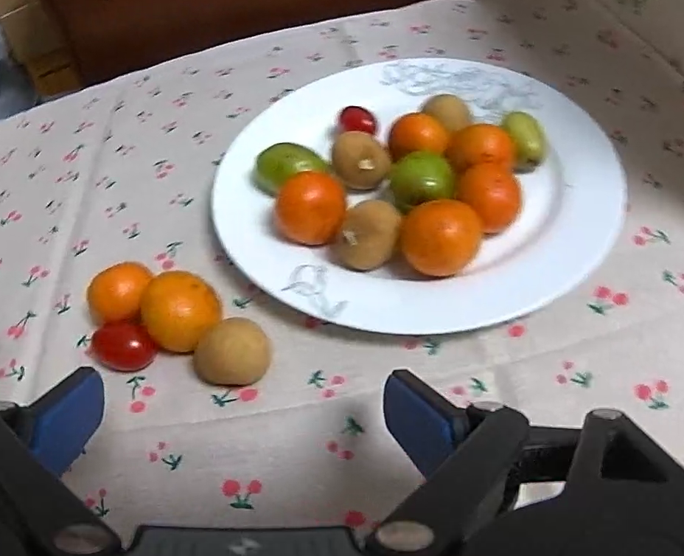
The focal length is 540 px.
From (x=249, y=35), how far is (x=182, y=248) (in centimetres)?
26.4

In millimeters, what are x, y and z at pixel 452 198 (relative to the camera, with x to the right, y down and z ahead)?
(48, -33, 232)

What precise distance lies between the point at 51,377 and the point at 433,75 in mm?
272

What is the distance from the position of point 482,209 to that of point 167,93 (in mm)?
265

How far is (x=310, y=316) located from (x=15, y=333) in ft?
0.499

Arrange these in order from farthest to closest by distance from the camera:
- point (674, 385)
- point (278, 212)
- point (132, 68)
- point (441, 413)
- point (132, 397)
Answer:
point (132, 68) → point (278, 212) → point (132, 397) → point (674, 385) → point (441, 413)

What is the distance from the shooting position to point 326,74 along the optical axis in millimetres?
361

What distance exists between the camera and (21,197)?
0.323 m

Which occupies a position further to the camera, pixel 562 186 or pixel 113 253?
pixel 113 253

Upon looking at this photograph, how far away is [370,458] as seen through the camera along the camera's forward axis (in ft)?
0.592

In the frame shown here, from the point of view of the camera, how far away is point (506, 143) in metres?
0.240

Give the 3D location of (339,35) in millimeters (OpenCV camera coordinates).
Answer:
(3, -183, 389)

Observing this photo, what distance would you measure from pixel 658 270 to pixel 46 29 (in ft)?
2.129

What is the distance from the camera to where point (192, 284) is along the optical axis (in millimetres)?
216

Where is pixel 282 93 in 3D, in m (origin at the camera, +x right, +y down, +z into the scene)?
(-0.037, -0.123, 0.351)

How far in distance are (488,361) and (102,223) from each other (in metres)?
0.218

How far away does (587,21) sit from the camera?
0.309 metres

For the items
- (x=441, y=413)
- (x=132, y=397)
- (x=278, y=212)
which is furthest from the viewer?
(x=278, y=212)

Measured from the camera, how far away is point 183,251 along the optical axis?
26.5 cm

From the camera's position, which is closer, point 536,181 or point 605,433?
point 605,433

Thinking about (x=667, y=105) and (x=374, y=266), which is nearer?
(x=374, y=266)

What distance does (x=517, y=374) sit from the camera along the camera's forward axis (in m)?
0.193

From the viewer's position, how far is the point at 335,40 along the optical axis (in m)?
0.387
